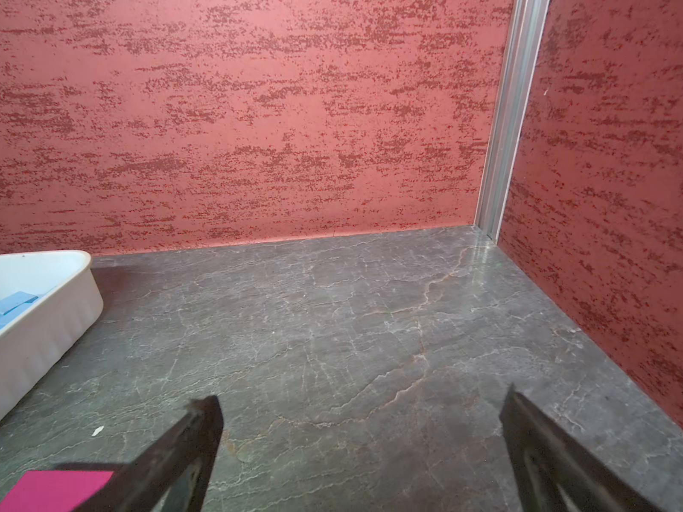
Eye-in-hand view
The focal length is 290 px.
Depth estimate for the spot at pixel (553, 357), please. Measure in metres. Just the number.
0.261
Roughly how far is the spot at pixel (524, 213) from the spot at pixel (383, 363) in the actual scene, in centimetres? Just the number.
33.1
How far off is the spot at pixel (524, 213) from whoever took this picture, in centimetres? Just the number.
42.9
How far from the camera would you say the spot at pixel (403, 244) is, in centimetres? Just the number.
45.1
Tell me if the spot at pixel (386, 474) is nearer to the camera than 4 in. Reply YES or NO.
NO
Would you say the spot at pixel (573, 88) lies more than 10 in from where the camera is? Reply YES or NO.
YES
